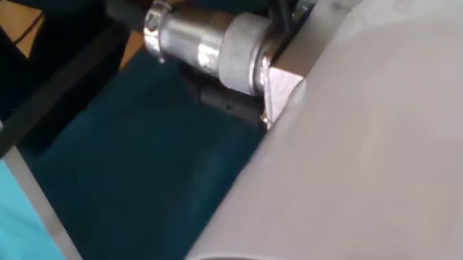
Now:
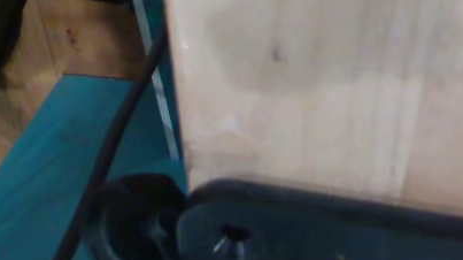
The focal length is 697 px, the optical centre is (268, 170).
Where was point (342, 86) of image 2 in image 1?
out of view
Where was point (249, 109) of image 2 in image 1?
out of view
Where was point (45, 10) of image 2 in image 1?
out of view
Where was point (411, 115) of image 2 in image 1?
out of view
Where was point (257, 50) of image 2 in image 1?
out of view
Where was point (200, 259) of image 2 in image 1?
out of view
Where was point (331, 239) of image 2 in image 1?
out of view
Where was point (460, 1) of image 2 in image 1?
out of view
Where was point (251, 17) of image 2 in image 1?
out of view
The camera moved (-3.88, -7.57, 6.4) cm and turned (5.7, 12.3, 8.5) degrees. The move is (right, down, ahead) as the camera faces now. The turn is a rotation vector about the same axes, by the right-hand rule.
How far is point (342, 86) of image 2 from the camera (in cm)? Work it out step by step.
Match in image 1: out of view, so can't triangulate
Depth by eye: about 11.2 cm
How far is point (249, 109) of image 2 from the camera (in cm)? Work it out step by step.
Match in image 1: out of view, so can't triangulate
Depth by eye: about 11.9 cm
